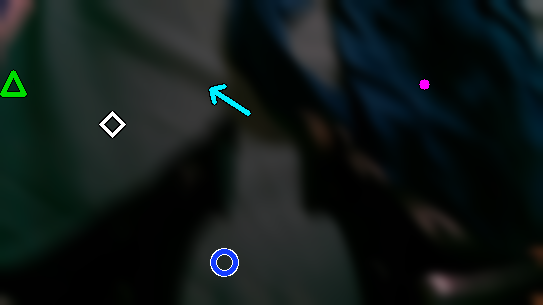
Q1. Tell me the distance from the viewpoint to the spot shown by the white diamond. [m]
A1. 0.190 m.

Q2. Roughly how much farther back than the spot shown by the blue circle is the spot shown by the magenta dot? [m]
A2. 0.080 m.

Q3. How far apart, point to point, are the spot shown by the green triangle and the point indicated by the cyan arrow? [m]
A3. 0.169 m.

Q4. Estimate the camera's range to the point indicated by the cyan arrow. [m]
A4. 0.214 m.

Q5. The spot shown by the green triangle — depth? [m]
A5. 0.194 m.

